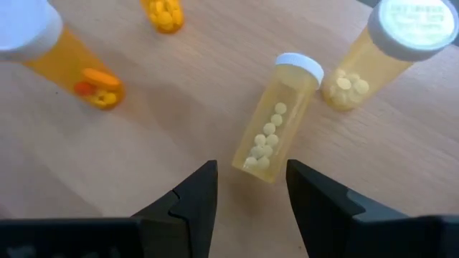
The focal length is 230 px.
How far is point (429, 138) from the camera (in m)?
0.13
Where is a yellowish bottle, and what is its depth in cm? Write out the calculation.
Position in the image: (259, 160)
Edge pixels: (253, 174), (305, 56)
Size in pixels = sqrt((305 - 253)**2 + (174 - 56)**2) = 129 px
Actual size ~ 6.1 cm
Depth = focal length * actual size / size in pixels = 230 * 6.1 / 129 = 10.9 cm
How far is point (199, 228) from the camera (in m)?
0.07
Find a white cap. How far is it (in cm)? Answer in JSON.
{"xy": [413, 25], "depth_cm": 7.6}
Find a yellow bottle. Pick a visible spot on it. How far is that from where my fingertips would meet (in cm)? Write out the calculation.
Where the fingertips would meet: pixel (256, 168), depth ~ 10.9 cm
Yellow bottle: pixel (165, 11), depth ~ 14.0 cm
Ahead = object depth - fingertip depth = 14.0 - 10.9 = 3.1 cm
Right of the fingertips ~ -5.2 cm
Down from the fingertips ~ -9.0 cm
Distance = sqrt(ahead**2 + right**2 + down**2) = sqrt(3.1**2 + (-5.2)**2 + (-9.0)**2) = 10.8 cm
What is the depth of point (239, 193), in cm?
12.3
